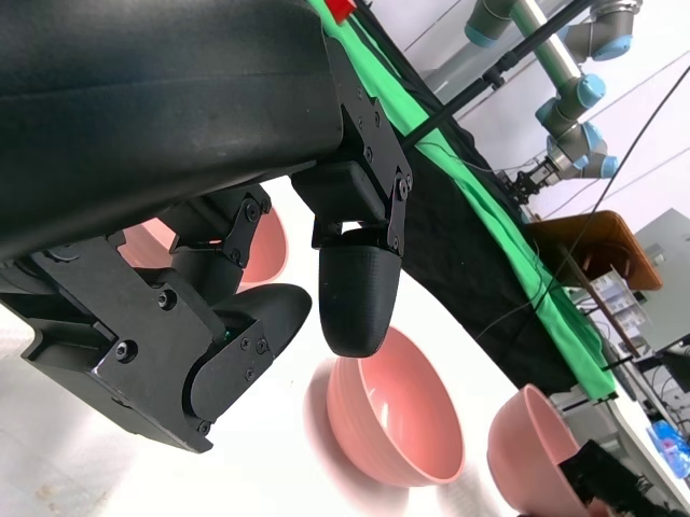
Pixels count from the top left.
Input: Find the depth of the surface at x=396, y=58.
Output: 1220 millimeters
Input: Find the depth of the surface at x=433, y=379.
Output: 351 millimeters
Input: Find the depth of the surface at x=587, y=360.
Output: 977 millimeters
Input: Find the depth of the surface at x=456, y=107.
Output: 866 millimeters
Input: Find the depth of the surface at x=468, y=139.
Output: 1308 millimeters
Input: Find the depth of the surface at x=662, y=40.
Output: 1843 millimeters
